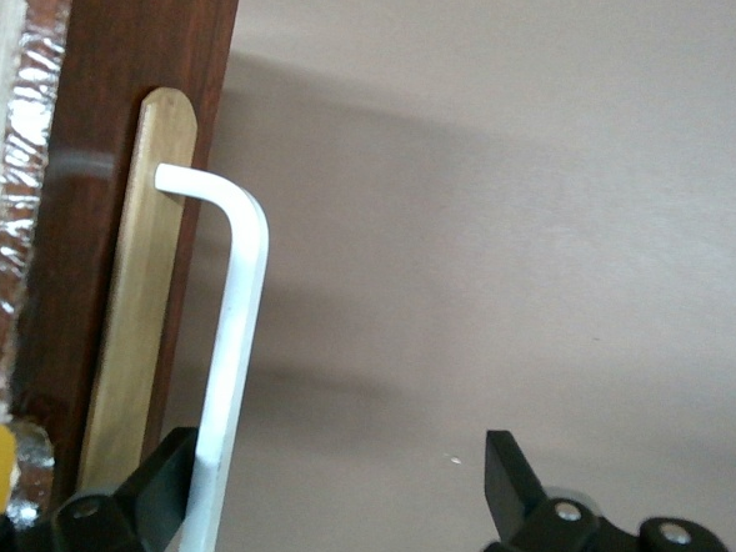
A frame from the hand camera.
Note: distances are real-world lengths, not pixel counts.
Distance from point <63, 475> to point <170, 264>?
~63 millimetres
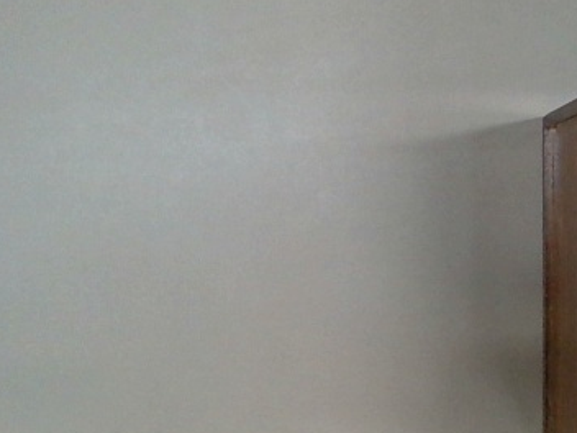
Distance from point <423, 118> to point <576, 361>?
~270 millimetres
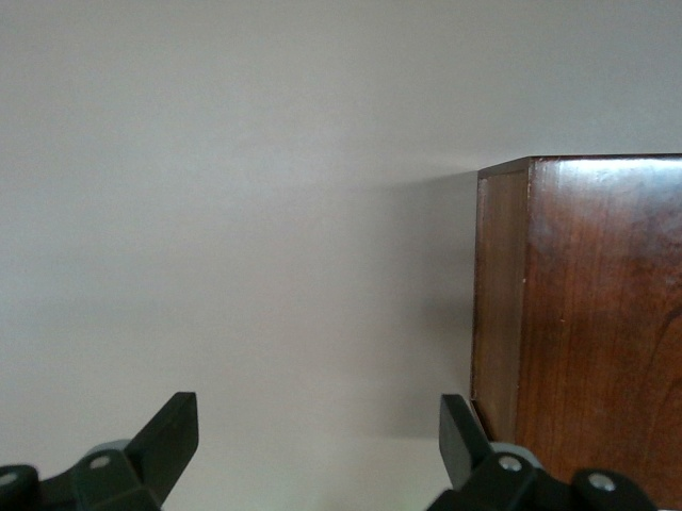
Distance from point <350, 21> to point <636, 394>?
~555 millimetres
